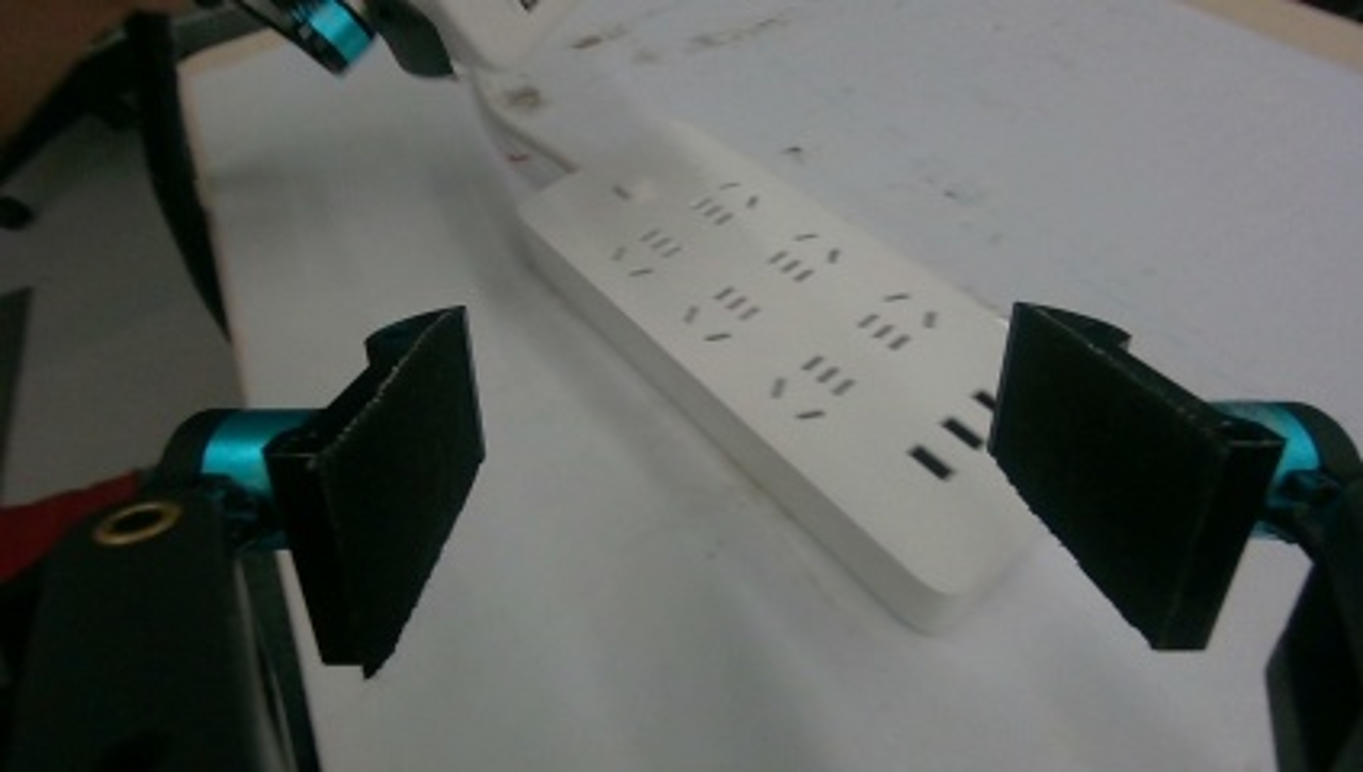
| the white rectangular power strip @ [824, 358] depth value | 21.8 centimeters |
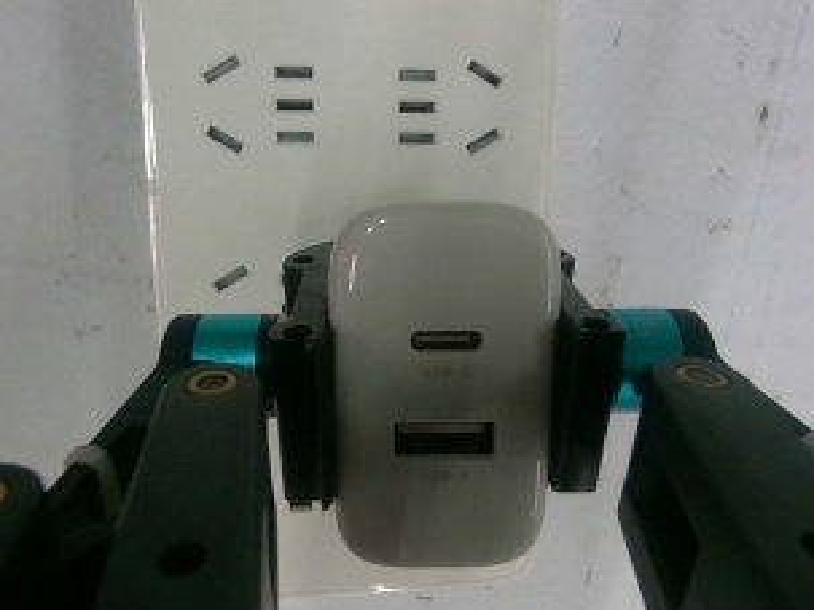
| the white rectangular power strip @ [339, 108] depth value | 12.0 centimeters |
